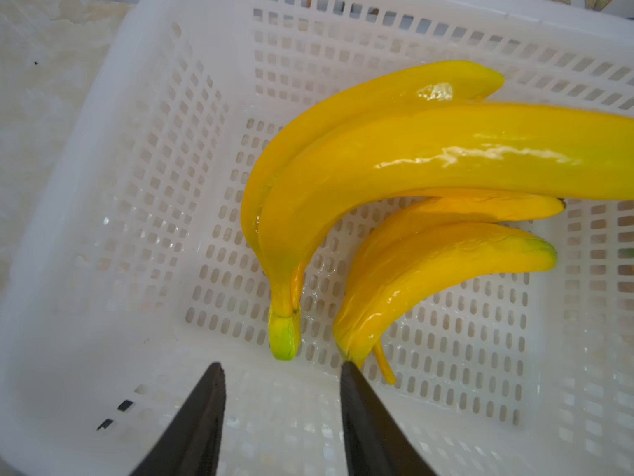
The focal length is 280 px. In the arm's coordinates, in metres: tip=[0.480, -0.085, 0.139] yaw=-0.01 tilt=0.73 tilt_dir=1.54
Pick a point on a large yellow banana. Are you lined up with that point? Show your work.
Large yellow banana: pixel (453, 253)
Where the gripper would land if it went straight down: (282, 346)
Offset right in the image ≈ 0.101 m
Offset up in the image ≈ 0.049 m
Image right, in the arm's axes = (cos(yaw), sin(yaw)) = (cos(-0.01), sin(-0.01)) = (1.000, -0.010)
Image up, in the arm's axes = (-sin(yaw), cos(yaw)) = (0.010, 1.000)
Move = offset right × image right + offset up × image up = 0.101 × (1.000, -0.010) + 0.049 × (0.010, 1.000) = (0.101, 0.048) m
Target = tip + move = (0.480, -0.085) + (0.101, 0.048) = (0.581, -0.037) m
Length of the move = √(0.101² + 0.048²) = 0.112 m
Lined up (within 0.02 m)? 0.112 ≥ 0.02, so no
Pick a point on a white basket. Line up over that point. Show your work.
White basket: pixel (536, 365)
Where the gripper would land if it went straight down: (282, 346)
Offset right in the image ≈ 0.191 m
Offset up in the image ≈ -0.021 m
Image right, in the arm's axes = (cos(yaw), sin(yaw)) = (cos(-0.01), sin(-0.01)) = (1.000, -0.010)
Image up, in the arm's axes = (-sin(yaw), cos(yaw)) = (0.010, 1.000)
Move = offset right × image right + offset up × image up = 0.191 × (1.000, -0.010) + (-0.021) × (0.010, 1.000) = (0.191, -0.023) m
Target = tip + move = (0.480, -0.085) + (0.191, -0.023) = (0.671, -0.108) m
Length of the move = √(0.191² + (-0.023)²) = 0.192 m
Lined up before moving (within 0.02 m)? 0.192 ≥ 0.02, so no
